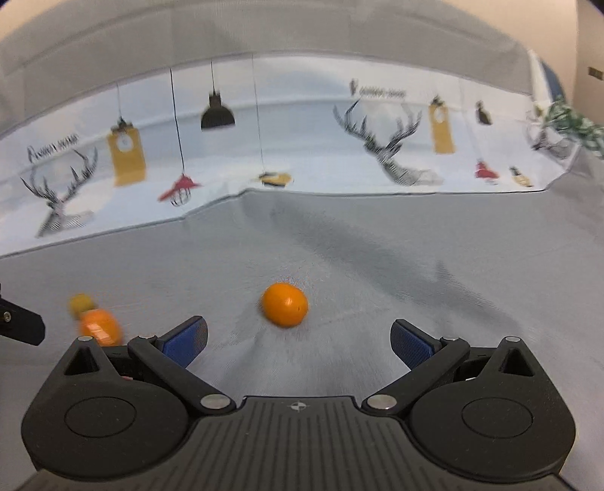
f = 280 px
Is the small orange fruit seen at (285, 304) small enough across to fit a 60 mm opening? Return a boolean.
true
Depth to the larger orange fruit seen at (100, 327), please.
177 mm
